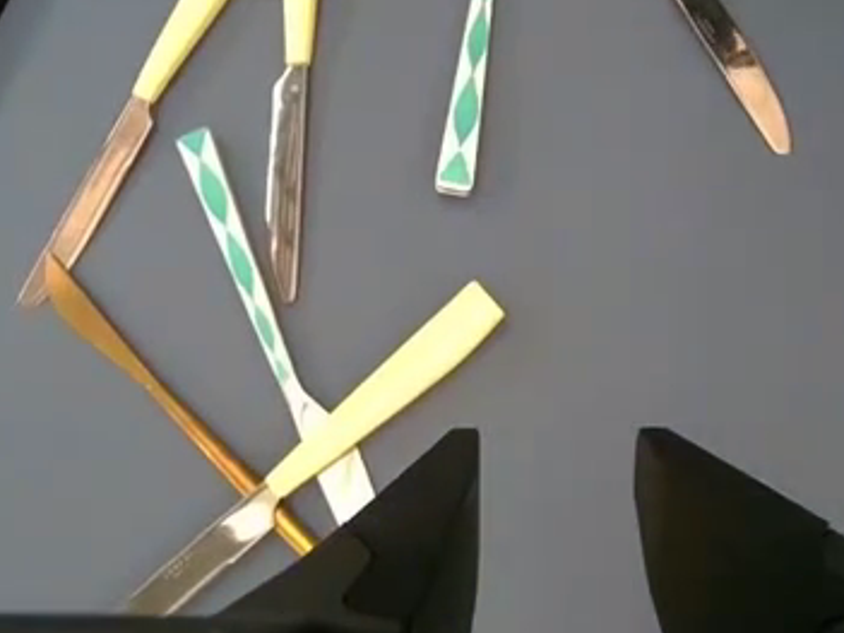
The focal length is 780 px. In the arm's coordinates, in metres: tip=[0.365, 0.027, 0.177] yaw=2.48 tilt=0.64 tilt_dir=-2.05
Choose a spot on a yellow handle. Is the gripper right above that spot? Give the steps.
Yellow handle: pixel (393, 383)
Going straight down, the gripper lands at: (581, 511)
Error right in the image ≈ -0.069 m
Error up in the image ≈ 0.048 m
Image right, in the arm's axes = (cos(yaw), sin(yaw)) = (cos(2.48), sin(2.48)) = (-0.789, 0.614)
Image up, in the arm's axes = (-sin(yaw), cos(yaw)) = (-0.614, -0.789)
Move = error right * image right + error up * image up = -0.069 * (-0.789, 0.614) + 0.048 * (-0.614, -0.789) = (0.025, -0.080) m
Goal = tip + move = (0.365, 0.027) + (0.025, -0.080) = (0.390, -0.053) m
Length of the move = sqrt(0.025^2 + (-0.080)^2) = 0.084 m
Lined up (within 0.02 m)? 0.084 >= 0.02, so no
